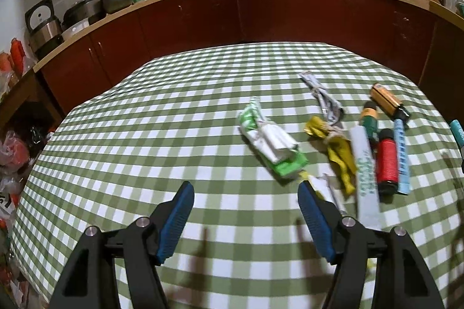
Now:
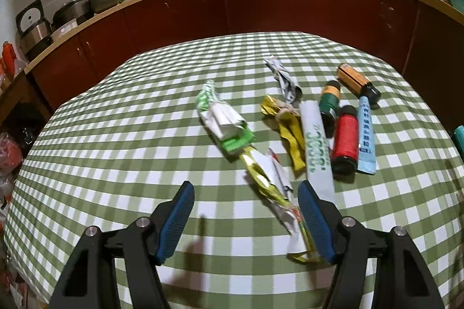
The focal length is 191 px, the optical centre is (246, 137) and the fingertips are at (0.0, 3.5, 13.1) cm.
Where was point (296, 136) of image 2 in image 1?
[345, 160]
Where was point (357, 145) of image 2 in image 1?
[397, 168]
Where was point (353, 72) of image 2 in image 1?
[386, 93]
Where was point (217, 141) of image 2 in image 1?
[267, 163]
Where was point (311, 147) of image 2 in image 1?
[362, 172]
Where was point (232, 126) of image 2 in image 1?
[287, 150]
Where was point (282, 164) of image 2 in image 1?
[333, 187]
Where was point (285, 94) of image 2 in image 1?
[326, 114]
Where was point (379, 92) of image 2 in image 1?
[409, 114]
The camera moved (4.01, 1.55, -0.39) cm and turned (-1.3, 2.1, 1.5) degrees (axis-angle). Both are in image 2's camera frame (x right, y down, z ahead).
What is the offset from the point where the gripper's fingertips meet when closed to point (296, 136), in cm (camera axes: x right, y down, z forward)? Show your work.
In image 1: (345, 160)
Lens distortion: too large to triangulate
Depth ~ 16.1 cm
Right of the camera = (x - centre x) * depth / focal length = (296 - 246) * 16.1 / 191 = 4.2 cm
Down from the camera = (y - centre y) * depth / focal length = (136 - 137) * 16.1 / 191 = -0.1 cm
From the fingertips = (right, down, depth) - fingertips = (4.2, -0.1, 16.1) - (0.0, 3.5, 13.1) = (4.2, -3.6, 3.0) cm
Between the fingers? no
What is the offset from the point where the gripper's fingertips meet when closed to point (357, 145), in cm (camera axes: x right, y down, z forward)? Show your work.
In image 1: (397, 168)
Lens distortion: too large to triangulate
Depth ~ 14.2 cm
Right of the camera ~ 9.4 cm
Down from the camera ~ 0.7 cm
From the fingertips = (right, down, depth) - fingertips = (9.4, 0.7, 14.2) - (0.0, 3.5, 13.1) = (9.4, -2.8, 1.1) cm
Between the fingers? no
